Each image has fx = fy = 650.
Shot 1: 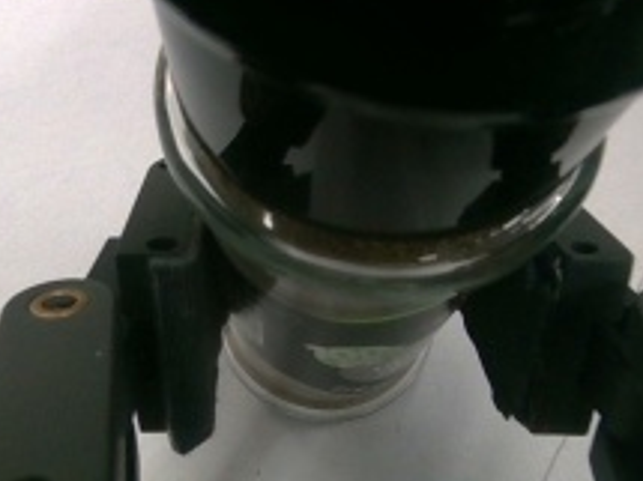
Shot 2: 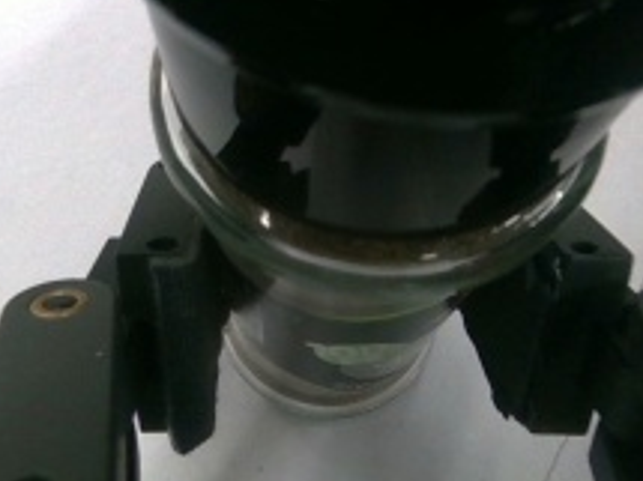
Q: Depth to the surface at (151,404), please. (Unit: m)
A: 0.070
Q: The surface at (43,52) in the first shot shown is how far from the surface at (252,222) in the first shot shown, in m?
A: 0.129
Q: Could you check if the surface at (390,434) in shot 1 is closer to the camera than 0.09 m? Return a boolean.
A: false
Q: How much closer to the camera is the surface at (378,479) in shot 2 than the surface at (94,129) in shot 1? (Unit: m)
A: 0.029
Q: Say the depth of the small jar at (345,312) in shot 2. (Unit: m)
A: 0.062
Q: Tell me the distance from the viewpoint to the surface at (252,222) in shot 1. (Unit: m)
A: 0.053
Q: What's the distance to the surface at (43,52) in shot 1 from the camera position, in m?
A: 0.157
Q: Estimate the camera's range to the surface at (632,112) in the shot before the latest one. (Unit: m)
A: 0.160
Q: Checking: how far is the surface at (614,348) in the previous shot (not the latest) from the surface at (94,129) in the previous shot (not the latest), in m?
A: 0.123
